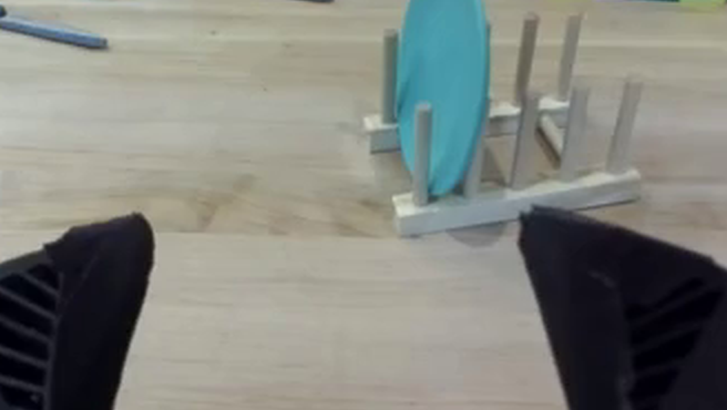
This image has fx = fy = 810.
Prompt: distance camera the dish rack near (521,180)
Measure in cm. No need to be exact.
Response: Looks like 40 centimetres.

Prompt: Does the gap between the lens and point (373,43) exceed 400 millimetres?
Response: Yes.

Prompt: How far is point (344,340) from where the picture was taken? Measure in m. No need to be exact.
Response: Estimated at 0.35 metres.

